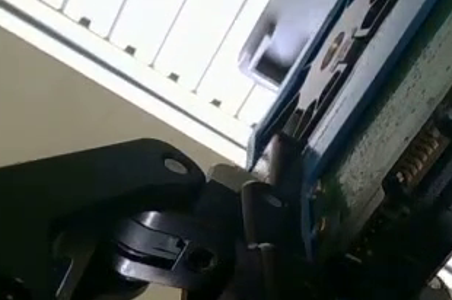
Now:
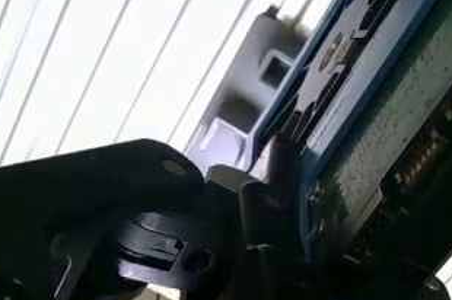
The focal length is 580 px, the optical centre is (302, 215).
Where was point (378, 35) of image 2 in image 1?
moved
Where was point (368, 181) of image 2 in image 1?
moved
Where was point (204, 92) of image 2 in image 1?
out of view
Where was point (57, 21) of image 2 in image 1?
out of view
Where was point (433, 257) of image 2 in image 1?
on the gripper
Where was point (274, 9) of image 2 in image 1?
out of view
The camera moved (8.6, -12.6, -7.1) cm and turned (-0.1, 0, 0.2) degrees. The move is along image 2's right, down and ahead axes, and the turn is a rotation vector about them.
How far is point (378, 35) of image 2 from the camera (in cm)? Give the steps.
Match in image 1: it moved, so can't triangulate
Depth ≈ 13.8 cm
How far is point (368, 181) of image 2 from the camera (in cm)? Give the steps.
Match in image 1: it moved, so can't triangulate
Depth ≈ 11.7 cm
